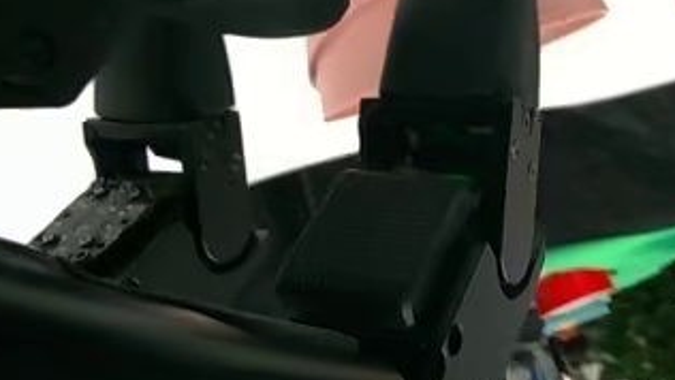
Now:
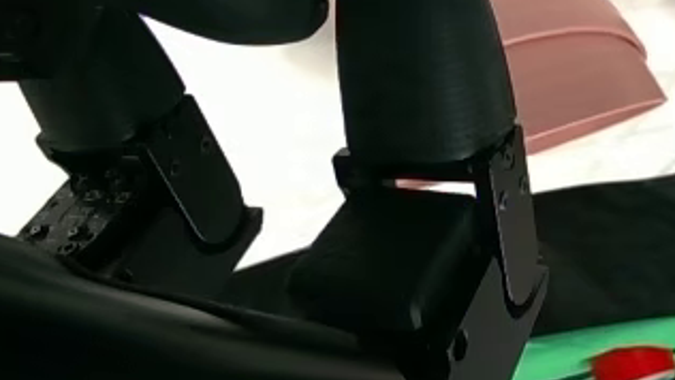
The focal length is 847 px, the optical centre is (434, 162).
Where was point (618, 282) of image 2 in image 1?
[555, 207]
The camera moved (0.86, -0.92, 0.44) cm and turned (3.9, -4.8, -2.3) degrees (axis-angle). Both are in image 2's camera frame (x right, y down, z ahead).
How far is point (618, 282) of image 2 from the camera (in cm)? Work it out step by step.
Same point in image 1: (555, 207)
Lens distortion: small
With the camera's turn undone = (555, 207) rotated by (-3.9, 4.8, 2.3) degrees = (626, 273)
Shift in y = 273 − 282 = -9 px, too small to triangulate
Depth ≈ 87.8 cm
